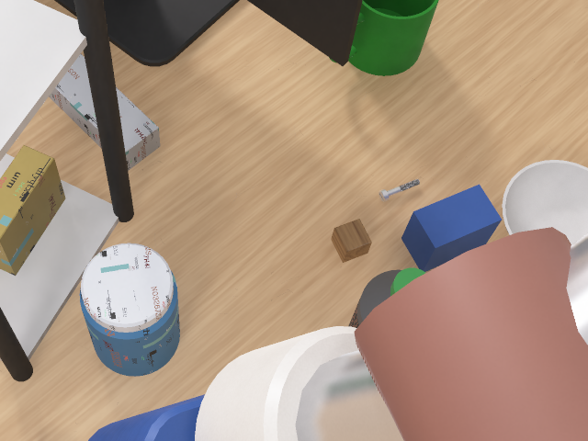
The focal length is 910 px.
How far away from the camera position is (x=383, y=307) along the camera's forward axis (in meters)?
0.235

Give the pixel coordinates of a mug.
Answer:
[390,35]

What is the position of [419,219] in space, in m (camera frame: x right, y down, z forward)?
(0.109, -0.001, 0.795)

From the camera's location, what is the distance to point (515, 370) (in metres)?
0.215

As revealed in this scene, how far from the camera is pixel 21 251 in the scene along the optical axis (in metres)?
0.776

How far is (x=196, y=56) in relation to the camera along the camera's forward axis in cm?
91.8

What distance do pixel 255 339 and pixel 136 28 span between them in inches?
13.54

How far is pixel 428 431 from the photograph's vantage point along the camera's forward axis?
8.90 inches

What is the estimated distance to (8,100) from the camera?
0.564 meters

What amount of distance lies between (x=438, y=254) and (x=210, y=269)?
0.203 meters

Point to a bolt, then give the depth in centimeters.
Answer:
[398, 189], 86.0 centimeters

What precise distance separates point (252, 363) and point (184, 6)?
0.683 m

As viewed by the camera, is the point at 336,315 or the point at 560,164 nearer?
the point at 336,315

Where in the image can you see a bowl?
[548, 198]

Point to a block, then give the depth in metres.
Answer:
(450, 228), 0.794 metres

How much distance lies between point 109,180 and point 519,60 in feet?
1.491

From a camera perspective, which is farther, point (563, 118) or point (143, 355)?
point (563, 118)

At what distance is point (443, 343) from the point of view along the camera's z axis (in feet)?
0.731

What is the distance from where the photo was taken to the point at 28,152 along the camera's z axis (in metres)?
0.760

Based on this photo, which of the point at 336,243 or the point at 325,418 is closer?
the point at 325,418

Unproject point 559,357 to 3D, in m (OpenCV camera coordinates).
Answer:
(0.063, 0.033, 0.216)
